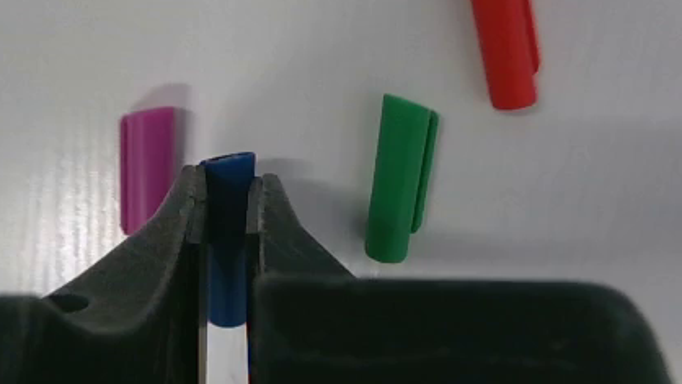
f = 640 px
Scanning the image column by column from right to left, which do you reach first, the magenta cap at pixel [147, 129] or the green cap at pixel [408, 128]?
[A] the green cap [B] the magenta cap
[A] the green cap
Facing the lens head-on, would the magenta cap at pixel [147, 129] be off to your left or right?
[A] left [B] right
[B] right
